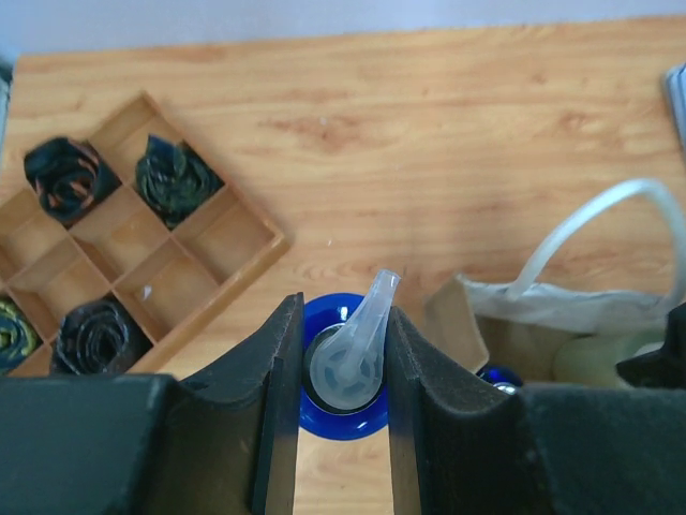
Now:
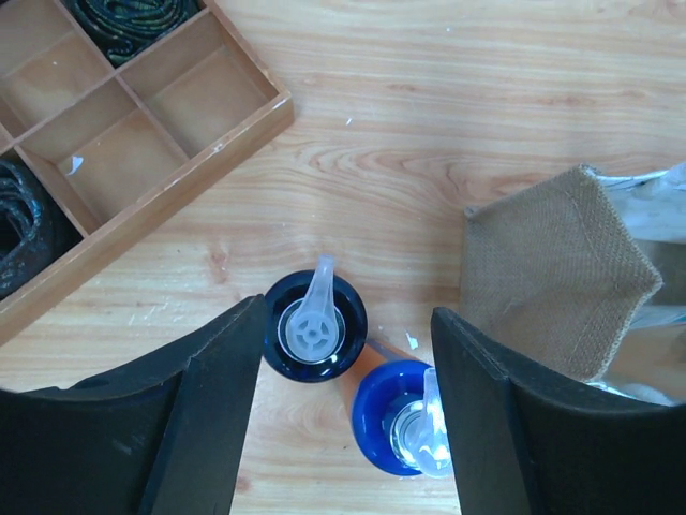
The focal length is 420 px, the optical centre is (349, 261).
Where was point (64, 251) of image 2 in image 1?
[141, 355]
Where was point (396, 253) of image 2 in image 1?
hidden
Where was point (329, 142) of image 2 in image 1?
[316, 259]
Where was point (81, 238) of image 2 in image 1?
[152, 346]
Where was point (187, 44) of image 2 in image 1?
[215, 207]
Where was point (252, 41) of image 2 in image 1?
[259, 194]
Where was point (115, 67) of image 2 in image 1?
[170, 230]
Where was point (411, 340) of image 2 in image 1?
hidden
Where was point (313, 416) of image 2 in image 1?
[317, 464]
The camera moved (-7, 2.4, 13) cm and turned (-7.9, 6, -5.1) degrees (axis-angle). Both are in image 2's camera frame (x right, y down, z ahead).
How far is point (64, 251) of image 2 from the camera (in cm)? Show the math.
Same point in image 1: (141, 355)
Lens distortion: small
Without the rotation = (141, 355) rotated by (7.9, -6, 5.1) degrees = (82, 278)
Parallax in y = 278 - 251 = 27 px
Pixels from centre = 278 - 261 = 17 px
Depth = (focal length * move down - pixels from centre * move ahead) / parallax = (420 * 2.4 - 17 * 13) / 27 = (1008 - 221) / 27 = 787 / 27 = 29.1 cm
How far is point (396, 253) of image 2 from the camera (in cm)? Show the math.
Same point in image 1: hidden, so can't triangulate
Estimated depth ≈ 34.7 cm
